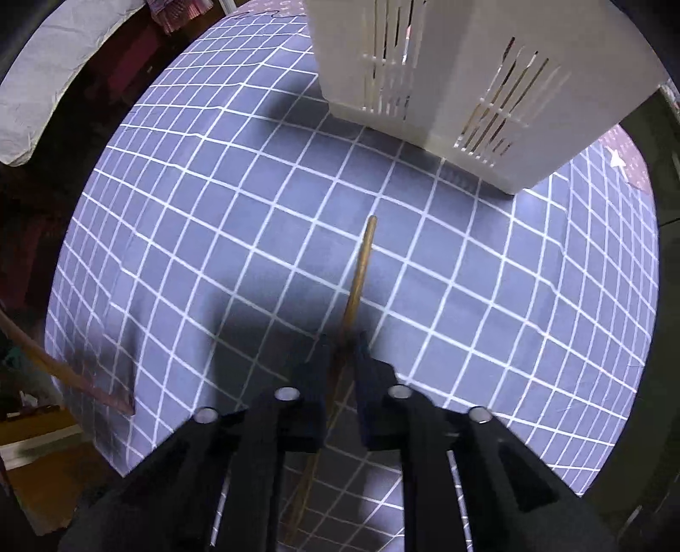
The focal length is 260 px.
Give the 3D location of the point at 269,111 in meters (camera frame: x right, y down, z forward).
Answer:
(-0.047, -0.116, 0.149)

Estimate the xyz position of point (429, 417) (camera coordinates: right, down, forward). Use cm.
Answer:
(2.7, 4.1, 6.6)

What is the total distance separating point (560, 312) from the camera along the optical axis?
121 millimetres

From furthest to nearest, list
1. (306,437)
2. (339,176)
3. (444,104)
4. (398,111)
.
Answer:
1. (339,176)
2. (398,111)
3. (444,104)
4. (306,437)

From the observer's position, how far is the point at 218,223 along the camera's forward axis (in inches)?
5.59

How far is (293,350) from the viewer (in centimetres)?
13.1

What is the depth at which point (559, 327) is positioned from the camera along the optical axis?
0.120 m

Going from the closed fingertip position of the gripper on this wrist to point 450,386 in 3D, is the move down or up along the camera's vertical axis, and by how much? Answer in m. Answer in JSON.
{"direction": "down", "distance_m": 0.020}

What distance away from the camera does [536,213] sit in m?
0.127

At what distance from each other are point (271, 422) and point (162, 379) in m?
0.121

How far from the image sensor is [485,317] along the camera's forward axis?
125mm

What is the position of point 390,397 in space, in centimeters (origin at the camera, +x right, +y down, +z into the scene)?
(1.7, 3.7, 7.6)

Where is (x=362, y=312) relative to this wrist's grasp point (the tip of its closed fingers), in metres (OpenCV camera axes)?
(0.011, -0.020, 0.001)

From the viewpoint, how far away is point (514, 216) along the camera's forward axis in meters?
0.129

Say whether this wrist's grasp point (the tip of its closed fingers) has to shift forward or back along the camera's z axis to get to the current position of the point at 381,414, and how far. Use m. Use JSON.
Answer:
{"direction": "back", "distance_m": 0.057}

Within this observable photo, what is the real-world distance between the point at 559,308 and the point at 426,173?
0.120 meters

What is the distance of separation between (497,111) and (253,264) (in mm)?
143

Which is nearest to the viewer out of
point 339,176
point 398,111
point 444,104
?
point 444,104

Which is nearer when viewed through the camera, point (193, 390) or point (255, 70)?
point (193, 390)

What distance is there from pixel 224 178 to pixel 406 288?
5.01 inches

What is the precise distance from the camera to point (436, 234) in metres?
0.131

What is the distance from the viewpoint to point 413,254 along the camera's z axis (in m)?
0.131

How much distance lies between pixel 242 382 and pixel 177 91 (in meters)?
0.256

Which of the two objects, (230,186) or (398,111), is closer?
(398,111)

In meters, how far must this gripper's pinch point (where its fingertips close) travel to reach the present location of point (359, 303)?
0.027

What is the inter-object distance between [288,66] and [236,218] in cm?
13.6
